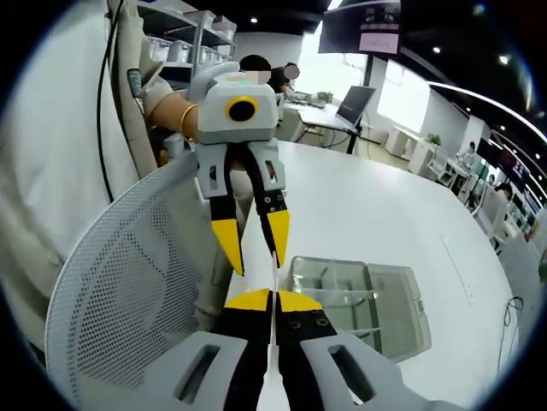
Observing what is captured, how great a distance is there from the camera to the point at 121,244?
0.440 feet

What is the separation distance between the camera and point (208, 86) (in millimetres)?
125

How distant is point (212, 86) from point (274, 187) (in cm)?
11.0

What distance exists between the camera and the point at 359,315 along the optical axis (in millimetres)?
205

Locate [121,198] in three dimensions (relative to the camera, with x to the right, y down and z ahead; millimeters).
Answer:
(-159, -12, 139)

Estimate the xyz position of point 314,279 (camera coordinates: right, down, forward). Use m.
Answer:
(0.063, 0.108, 0.259)

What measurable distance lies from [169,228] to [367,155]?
3790 millimetres

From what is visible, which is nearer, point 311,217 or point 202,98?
point 202,98

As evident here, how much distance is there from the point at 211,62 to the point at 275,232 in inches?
6.84

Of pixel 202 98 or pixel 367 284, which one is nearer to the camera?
pixel 202 98

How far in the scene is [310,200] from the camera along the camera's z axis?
0.42 m

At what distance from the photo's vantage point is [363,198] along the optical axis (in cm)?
46.6

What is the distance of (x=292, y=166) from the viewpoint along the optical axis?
556mm

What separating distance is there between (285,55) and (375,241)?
4.85 m

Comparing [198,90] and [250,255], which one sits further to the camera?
[250,255]

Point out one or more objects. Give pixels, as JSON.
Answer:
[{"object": "thin strip", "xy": [274, 270]}]

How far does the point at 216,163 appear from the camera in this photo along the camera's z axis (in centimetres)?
15.8

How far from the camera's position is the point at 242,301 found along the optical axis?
0.09m
